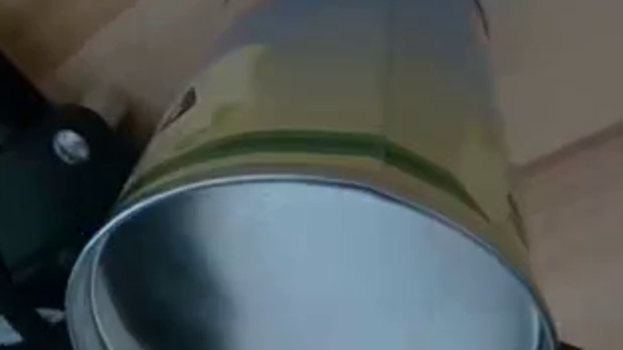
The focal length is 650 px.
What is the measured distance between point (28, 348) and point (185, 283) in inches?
0.97

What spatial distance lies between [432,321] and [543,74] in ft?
0.316

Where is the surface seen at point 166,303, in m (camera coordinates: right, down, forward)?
(-0.023, 0.020, 0.098)

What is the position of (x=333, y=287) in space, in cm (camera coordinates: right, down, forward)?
(0.3, 1.6, 9.4)

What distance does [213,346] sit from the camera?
102 millimetres

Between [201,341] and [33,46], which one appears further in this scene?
[33,46]

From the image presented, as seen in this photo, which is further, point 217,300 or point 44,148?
point 44,148

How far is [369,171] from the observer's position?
2.75 inches

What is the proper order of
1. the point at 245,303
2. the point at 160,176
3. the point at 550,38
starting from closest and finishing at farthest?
the point at 160,176, the point at 245,303, the point at 550,38

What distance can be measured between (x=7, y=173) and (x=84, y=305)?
0.099 m

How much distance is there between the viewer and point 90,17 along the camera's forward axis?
0.574 ft

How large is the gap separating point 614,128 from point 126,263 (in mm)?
135

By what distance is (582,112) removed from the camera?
17.4 cm

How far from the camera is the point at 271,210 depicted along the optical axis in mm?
88

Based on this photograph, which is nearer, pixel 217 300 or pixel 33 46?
pixel 217 300

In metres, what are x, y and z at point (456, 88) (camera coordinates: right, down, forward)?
(0.020, -0.012, 0.094)

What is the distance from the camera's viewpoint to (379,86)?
86mm

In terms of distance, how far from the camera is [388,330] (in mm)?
96

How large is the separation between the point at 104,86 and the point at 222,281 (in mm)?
111

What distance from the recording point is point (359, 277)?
92mm

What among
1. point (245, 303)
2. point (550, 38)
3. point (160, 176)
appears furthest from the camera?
point (550, 38)

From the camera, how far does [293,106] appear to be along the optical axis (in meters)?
0.080

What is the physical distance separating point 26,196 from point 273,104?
0.120 metres
